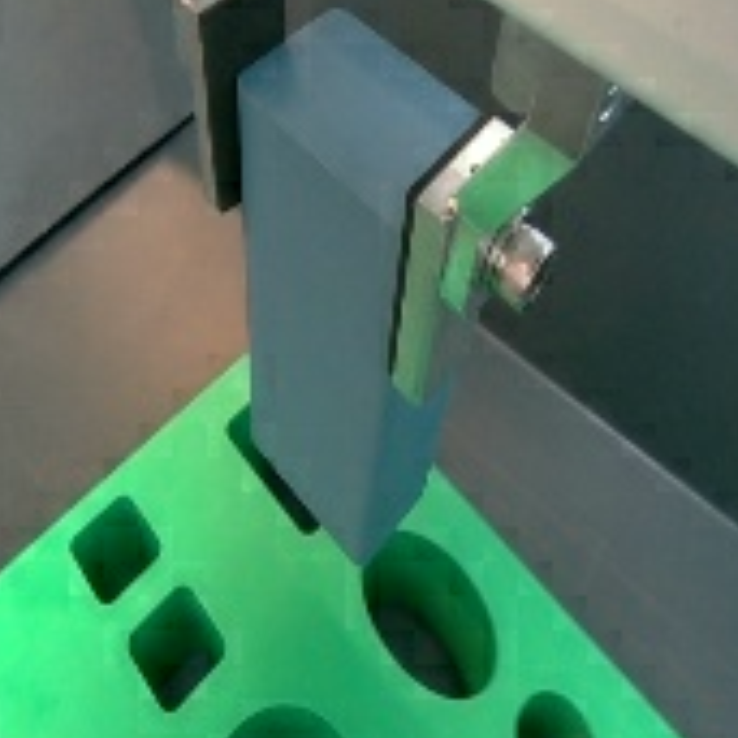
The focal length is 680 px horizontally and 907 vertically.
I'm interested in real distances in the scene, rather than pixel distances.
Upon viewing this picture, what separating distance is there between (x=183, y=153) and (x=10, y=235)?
0.379ft

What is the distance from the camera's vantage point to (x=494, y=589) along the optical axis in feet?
0.828

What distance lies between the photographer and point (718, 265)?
0.998 feet

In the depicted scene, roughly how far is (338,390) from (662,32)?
0.101 meters

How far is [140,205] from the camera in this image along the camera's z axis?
1.321 ft

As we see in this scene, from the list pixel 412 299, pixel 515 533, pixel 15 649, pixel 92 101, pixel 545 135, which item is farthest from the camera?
pixel 92 101

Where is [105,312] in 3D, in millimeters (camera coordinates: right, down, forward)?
(-146, -23, 360)

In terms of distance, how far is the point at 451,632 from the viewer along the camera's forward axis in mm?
278

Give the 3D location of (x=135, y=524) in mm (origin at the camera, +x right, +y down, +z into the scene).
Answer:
(-95, 47, 265)

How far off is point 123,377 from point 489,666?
8.31 inches

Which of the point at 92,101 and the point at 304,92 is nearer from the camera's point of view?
the point at 304,92

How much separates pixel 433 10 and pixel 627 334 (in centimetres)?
15.1

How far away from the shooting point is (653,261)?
318mm

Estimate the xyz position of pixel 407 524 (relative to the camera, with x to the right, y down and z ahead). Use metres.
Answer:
(0.014, 0.045, 0.261)

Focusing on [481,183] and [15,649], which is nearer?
[481,183]

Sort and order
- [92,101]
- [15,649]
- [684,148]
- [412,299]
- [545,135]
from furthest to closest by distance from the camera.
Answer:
[92,101]
[684,148]
[15,649]
[412,299]
[545,135]

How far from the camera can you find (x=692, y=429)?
332 millimetres

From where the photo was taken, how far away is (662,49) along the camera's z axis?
7.3 centimetres

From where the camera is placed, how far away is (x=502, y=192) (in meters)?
0.112

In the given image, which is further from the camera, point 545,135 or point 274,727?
point 274,727

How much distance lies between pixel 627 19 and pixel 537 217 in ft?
0.901

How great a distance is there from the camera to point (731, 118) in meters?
0.072

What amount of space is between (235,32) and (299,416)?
0.077m
